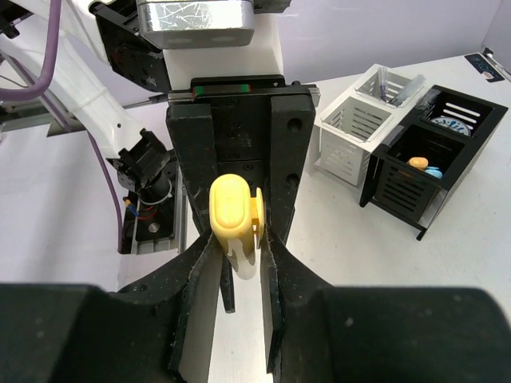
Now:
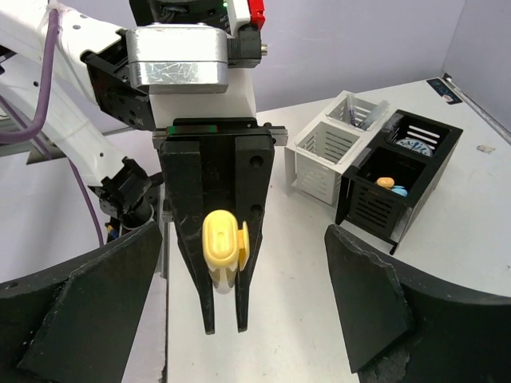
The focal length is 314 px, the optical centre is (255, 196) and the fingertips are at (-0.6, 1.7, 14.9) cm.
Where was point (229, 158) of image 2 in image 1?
[264, 121]
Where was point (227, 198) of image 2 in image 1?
[259, 167]
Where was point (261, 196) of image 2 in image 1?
[299, 165]
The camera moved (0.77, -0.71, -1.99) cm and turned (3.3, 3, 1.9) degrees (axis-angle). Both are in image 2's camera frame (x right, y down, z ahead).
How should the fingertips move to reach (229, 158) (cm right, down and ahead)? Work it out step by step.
In image 1: (264, 121)
Lens distortion: small
Without the rotation = (264, 121) rotated by (-3.3, -3, -1.9) degrees = (245, 140)
Disparity in y = 140 − 158 = -18 px
Pixels from centre = 140 − 196 = -56 px
Depth = (focal length × move down − pixels from centre × move ahead) ÷ disparity = (314 × (-0.71) − (-56) × (-1.99)) ÷ (-18) = (-222.94 − 111.44) ÷ (-18) = -334.38 ÷ (-18) = 18.6 cm
Right of the camera = (x − centre x) × depth ÷ focal length = (229 − 255) × 18.6 ÷ 314 = -1.5 cm
Down from the camera = (y − centre y) × depth ÷ focal length = (158 − 196) × 18.6 ÷ 314 = -2.3 cm
Offset = (right, down, depth) − fingertips = (-1.5, -2.3, 18.6) − (-0.6, 1.7, 14.9) = (-0.9, -4.0, 3.7) cm
Would closing now pinch that exact spot? no
